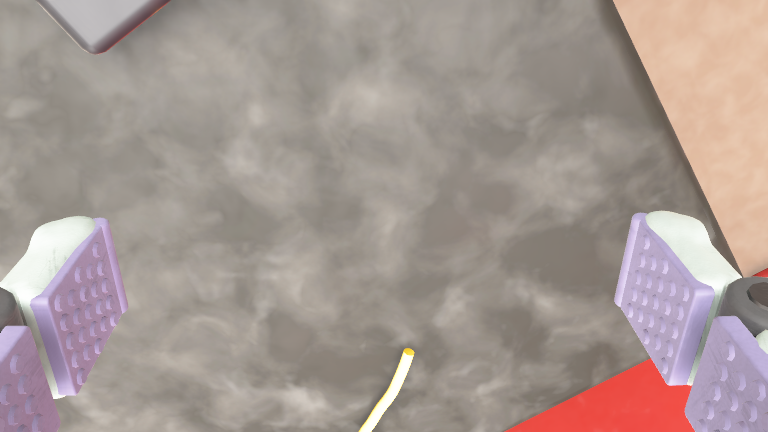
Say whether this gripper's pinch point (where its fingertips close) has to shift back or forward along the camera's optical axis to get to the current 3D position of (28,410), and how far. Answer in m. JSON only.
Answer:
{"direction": "back", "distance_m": 0.038}

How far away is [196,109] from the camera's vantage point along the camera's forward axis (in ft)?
1.21

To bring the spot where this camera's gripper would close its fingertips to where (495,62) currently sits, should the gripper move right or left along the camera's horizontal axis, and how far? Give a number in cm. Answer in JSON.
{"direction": "right", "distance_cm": 6.5}

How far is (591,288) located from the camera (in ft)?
1.50

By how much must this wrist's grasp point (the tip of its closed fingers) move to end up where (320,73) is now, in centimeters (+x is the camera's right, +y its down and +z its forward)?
(-3.3, -8.8, 22.4)

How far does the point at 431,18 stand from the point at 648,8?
0.88 m

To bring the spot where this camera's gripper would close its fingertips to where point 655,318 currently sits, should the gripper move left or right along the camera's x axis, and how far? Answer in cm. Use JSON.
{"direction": "right", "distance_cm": 5.4}

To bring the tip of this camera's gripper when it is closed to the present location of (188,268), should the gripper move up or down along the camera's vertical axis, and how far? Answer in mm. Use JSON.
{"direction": "down", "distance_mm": 25}

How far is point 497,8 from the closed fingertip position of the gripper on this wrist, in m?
0.25

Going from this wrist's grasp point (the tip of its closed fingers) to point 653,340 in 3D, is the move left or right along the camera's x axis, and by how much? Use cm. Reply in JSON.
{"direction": "right", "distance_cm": 5.4}

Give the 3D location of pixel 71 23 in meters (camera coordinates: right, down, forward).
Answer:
(-0.149, -0.092, 0.313)

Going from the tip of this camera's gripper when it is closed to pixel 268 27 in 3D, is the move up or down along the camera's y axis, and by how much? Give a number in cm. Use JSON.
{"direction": "up", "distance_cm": 10.9}

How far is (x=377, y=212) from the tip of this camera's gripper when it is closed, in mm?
273

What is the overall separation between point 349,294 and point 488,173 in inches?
4.92

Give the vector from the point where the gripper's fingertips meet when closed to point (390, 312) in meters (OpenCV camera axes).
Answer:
(0.007, 0.058, 0.315)

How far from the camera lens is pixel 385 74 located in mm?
367

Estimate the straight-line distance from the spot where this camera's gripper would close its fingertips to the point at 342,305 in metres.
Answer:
0.31

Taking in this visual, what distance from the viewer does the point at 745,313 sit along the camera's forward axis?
0.345 ft

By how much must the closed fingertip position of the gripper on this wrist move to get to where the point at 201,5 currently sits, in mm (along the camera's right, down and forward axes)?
(-92, -118, 200)

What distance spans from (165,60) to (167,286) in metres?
0.15
